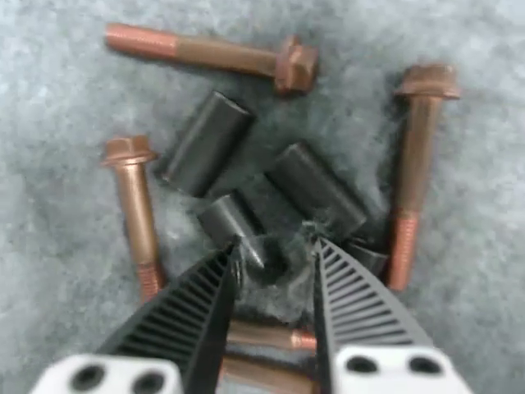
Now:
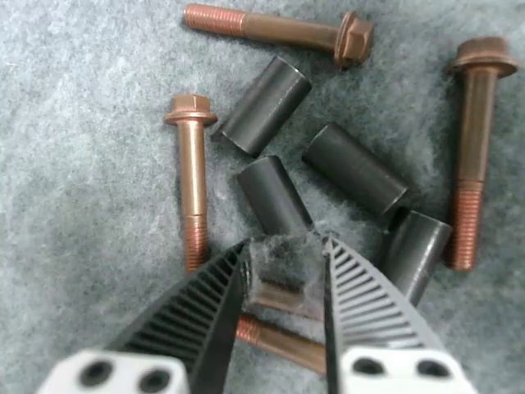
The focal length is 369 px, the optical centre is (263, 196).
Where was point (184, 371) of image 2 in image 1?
on the gripper
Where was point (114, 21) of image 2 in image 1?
[27, 43]
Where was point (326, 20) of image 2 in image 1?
[266, 36]
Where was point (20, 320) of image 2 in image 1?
out of view
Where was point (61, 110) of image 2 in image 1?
out of view
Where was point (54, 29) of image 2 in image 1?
out of view
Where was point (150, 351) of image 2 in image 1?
on the gripper
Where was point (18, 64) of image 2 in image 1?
out of view
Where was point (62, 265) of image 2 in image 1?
[19, 313]
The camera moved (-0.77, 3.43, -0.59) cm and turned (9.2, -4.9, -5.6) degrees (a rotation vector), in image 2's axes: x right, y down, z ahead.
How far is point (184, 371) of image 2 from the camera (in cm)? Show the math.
Match in image 1: it moves with the camera, so can't triangulate
Depth ≈ 7.7 cm
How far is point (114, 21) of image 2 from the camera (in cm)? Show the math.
Match in image 1: (27, 43)
Lens distortion: small
Corrected for the turn = (27, 43) rotated by (-9.2, 4.9, 5.6) degrees = (92, 96)
Shift in y = 96 - 21 = 75 px
Pixels from centre = 96 - 196 = -100 px
Depth = (focal length * move down - pixels from centre * move ahead) / shift = (369 * 3.43 - (-100) * (-0.59)) / 75 = (1265.67 - 59) / 75 = 1206.67 / 75 = 16.1 cm
